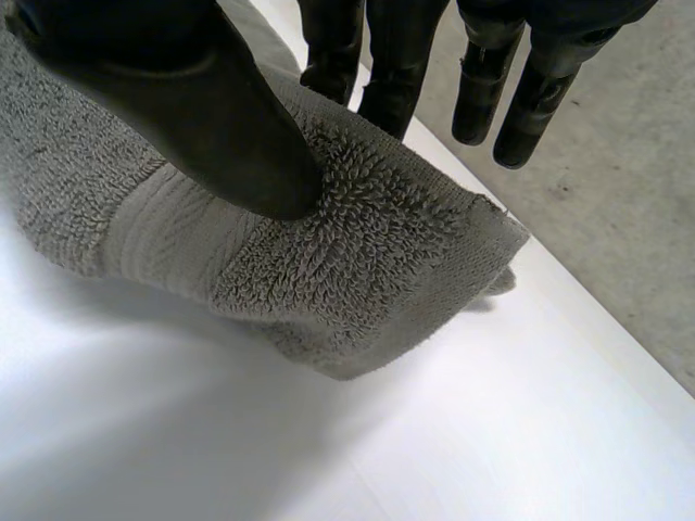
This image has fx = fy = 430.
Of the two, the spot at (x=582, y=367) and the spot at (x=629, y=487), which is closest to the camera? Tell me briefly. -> It looks like the spot at (x=629, y=487) is nearer.
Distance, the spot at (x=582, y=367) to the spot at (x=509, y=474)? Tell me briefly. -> approx 20.2cm
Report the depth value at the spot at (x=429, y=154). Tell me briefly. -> 63.9cm or so.
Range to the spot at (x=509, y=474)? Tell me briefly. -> Maybe 28.8cm.
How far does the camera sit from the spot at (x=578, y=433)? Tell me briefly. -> Depth: 35.7cm.
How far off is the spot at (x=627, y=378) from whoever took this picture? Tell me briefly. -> It's roughly 47.8cm from the lens.
